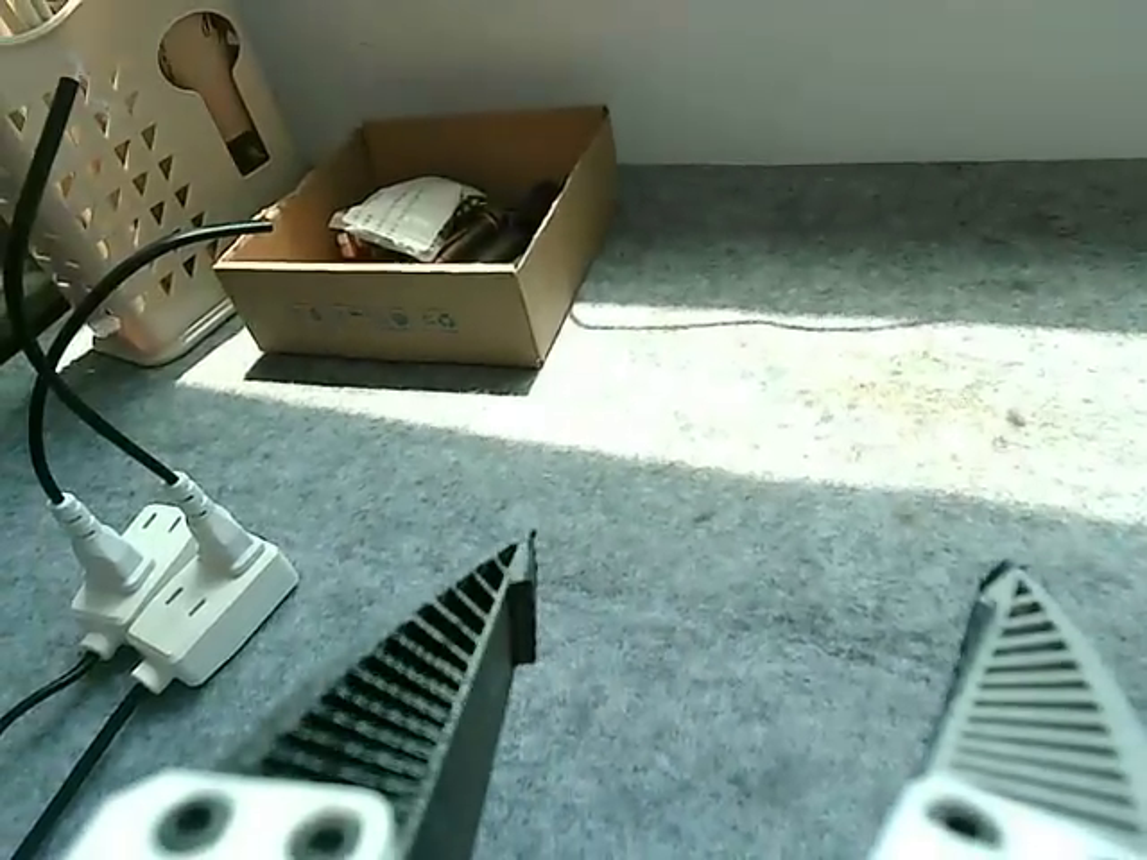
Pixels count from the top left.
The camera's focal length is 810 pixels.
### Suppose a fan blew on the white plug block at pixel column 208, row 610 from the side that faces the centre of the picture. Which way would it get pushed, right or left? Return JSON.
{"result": "left"}

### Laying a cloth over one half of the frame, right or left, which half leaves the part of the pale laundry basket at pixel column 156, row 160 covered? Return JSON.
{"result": "left"}

